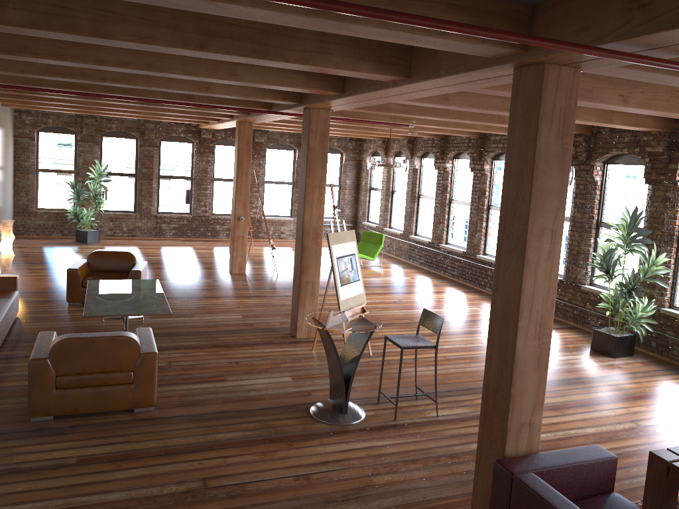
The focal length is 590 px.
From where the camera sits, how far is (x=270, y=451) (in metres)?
4.83

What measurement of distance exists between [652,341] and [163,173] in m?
12.5

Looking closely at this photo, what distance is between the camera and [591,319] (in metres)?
9.34

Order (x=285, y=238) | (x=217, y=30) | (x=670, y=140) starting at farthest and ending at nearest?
1. (x=285, y=238)
2. (x=670, y=140)
3. (x=217, y=30)

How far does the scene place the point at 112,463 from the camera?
4.49m

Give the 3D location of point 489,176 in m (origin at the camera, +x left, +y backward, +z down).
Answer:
(-3.08, -12.09, -1.05)

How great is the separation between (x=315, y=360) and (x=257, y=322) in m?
1.76

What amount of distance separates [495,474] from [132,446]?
9.43ft

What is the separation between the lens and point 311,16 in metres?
2.99

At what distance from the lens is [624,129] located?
28.8 feet

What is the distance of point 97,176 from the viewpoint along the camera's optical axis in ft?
48.1

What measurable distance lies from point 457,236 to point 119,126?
9.10 metres

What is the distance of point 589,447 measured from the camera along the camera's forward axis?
3.99 m

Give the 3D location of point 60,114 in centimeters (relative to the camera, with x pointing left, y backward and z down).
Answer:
(703, -1477, -283)

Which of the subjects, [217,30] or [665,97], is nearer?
[217,30]

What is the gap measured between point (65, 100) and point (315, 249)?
5847mm

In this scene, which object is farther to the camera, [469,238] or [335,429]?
[469,238]

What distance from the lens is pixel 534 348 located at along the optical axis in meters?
3.80

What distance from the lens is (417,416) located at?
18.7 feet

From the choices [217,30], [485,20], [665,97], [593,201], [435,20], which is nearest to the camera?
[435,20]

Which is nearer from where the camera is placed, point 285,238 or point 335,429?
point 335,429

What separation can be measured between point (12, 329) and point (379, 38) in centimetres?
650

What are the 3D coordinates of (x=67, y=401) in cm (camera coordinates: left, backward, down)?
(238, -513, 153)
